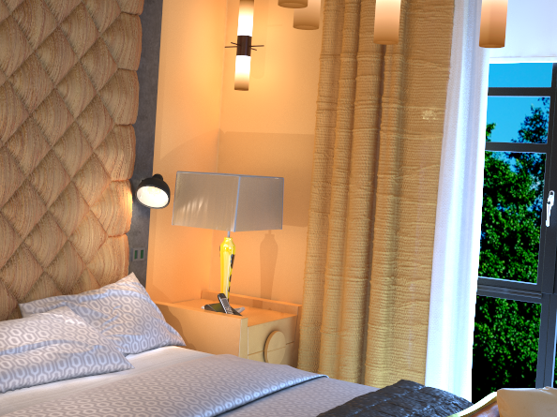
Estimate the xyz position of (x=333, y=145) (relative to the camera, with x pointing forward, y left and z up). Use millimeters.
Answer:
(4668, -306, 352)

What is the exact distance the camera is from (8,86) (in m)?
3.65

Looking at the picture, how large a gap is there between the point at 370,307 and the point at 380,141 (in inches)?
35.1

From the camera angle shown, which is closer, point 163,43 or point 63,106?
point 63,106

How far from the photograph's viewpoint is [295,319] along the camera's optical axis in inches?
190

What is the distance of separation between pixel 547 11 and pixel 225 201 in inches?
77.6

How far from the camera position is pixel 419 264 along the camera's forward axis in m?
4.41

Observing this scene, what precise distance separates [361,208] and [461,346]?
0.88 metres

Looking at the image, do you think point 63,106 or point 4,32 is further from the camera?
point 63,106

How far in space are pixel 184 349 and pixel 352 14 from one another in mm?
2004

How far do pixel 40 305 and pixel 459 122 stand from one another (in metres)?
2.27

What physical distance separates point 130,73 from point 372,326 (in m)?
1.85

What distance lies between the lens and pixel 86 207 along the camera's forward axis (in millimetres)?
4131

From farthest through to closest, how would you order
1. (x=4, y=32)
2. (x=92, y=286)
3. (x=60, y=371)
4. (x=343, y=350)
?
1. (x=343, y=350)
2. (x=92, y=286)
3. (x=4, y=32)
4. (x=60, y=371)

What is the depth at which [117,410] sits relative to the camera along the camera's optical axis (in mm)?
2909

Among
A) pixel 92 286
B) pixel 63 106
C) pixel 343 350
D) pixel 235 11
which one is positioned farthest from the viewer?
pixel 235 11

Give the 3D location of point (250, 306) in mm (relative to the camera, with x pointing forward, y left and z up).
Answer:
(5013, 168, -591)

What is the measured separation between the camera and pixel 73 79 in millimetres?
3975

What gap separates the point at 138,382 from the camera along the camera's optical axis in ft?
10.6

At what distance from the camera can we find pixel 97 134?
13.6 feet

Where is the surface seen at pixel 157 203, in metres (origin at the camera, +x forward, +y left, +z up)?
(4.51, 0.66, 0.03)

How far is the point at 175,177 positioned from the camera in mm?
4881

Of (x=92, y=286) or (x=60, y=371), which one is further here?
(x=92, y=286)
